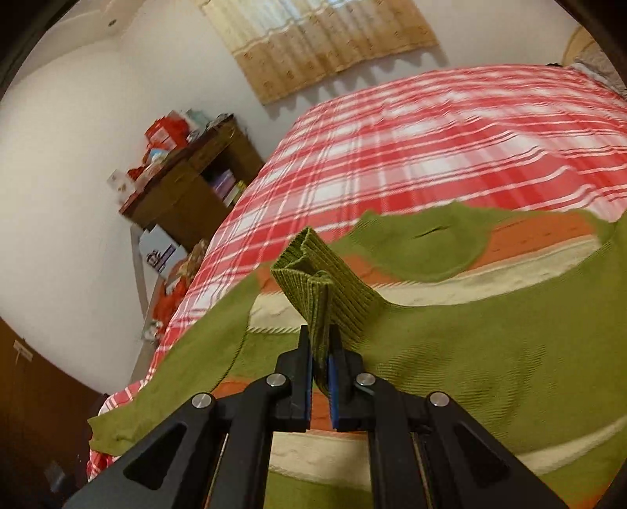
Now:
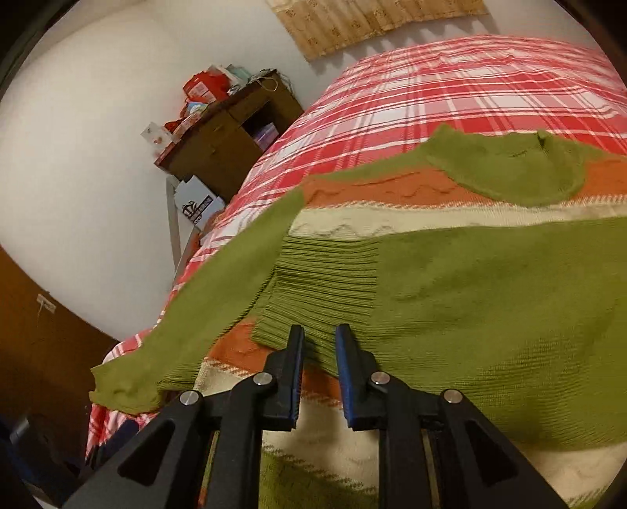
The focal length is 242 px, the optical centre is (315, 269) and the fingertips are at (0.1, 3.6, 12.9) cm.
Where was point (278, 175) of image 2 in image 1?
[238, 251]
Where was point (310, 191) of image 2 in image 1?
[264, 279]
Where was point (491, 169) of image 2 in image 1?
[403, 251]
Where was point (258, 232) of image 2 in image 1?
[227, 311]
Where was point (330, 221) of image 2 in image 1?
[279, 307]
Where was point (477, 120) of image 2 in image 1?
[403, 194]
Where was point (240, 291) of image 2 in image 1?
[219, 358]
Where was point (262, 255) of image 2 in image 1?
[232, 330]
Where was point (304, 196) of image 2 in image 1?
[260, 283]
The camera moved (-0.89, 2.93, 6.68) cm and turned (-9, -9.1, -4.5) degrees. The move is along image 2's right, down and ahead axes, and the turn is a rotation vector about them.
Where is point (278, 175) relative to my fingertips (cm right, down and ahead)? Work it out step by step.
Match in image 1: (238, 251)
Lens distortion: too large to triangulate
Depth by eye ≈ 29.0 cm
Right of the camera ≈ -4.8 cm
Down from the camera ≈ -12.1 cm
From the fingertips = (right, down, depth) - fingertips = (-4.8, -12.1, 29.0) - (0.1, 3.6, 12.9) = (-4.9, -15.7, 16.1) cm
If I closed now, would that point be between the fingertips? no
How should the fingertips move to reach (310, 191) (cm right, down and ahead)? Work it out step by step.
Match in image 1: (264, 279)
Lens distortion: small
Without the rotation = (264, 279) rotated by (9, 9.1, 4.5) degrees = (304, 239)
Parallax in y = 239 - 191 = 48 px
Pixels from centre = 239 - 269 = -30 px
Depth = (focal length · move down - pixels from centre · move ahead) / parallax = (242 · 2.93 - (-30) · 6.68) / 48 = (709.06 - (-200.4)) / 48 = 909.46 / 48 = 18.9 cm
Right of the camera ≈ -0.4 cm
Down from the camera ≈ -6.3 cm
From the fingertips = (right, down, depth) - fingertips = (-0.4, -6.3, 18.9) - (0.1, 3.6, 12.9) = (-0.5, -9.9, 6.0) cm
If I closed now, would that point be between the fingertips? no
